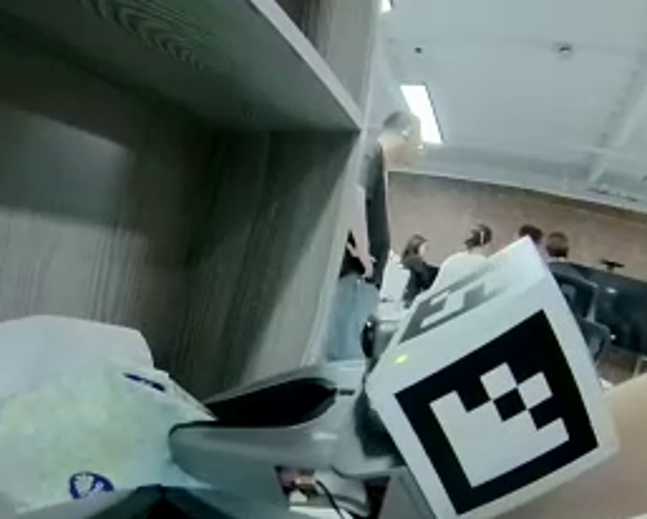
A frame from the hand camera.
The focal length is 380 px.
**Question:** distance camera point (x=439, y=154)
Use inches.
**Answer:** 199.8

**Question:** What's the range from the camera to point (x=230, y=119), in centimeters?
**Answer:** 29.2

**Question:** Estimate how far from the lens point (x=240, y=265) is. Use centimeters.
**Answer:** 30.5

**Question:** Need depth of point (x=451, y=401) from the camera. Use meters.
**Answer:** 0.120

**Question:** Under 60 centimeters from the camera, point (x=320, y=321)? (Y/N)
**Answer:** Y.

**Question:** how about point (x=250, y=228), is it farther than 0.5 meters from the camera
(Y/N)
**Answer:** N.

